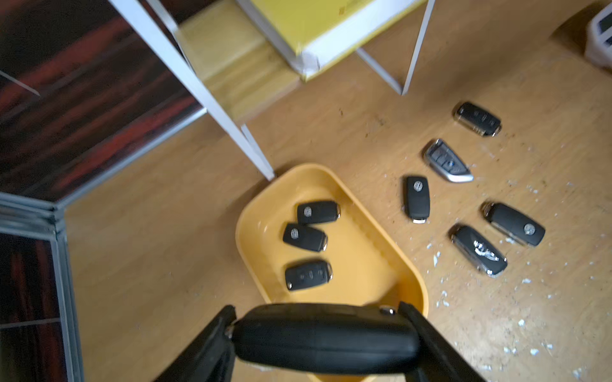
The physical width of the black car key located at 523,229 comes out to 3.4 centimetres.
